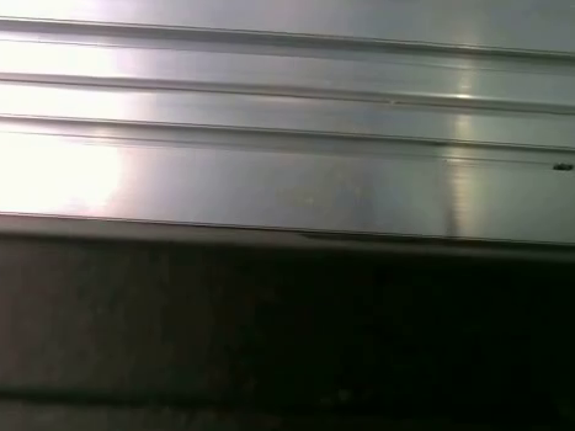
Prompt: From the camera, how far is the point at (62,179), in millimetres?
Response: I'd estimate 204 mm.

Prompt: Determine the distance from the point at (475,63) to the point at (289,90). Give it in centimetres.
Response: Estimated: 7.9 cm.

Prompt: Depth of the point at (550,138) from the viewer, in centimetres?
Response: I'd say 20.7 cm.

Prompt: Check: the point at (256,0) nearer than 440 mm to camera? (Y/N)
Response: Y

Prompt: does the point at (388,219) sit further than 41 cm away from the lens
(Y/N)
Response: N

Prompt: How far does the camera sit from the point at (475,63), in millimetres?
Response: It's about 203 mm away.

